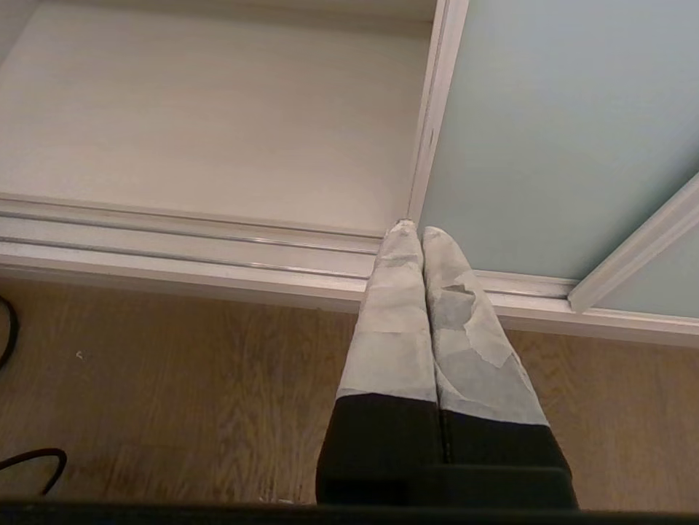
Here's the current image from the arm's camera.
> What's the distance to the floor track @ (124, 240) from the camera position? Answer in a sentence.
That's 27.5 in.
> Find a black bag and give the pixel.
I can't spot any black bag.
